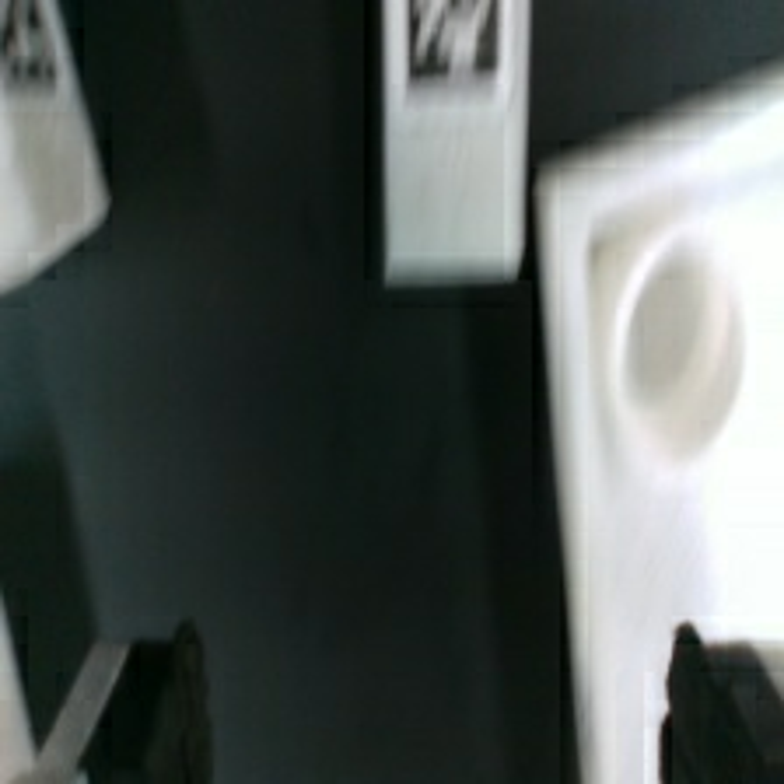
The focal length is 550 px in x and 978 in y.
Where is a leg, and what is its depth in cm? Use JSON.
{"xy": [456, 141], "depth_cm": 12.3}
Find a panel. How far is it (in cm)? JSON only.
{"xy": [666, 526], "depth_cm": 15.9}
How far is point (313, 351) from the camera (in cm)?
16.4
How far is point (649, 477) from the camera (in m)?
0.16
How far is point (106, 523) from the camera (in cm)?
18.0
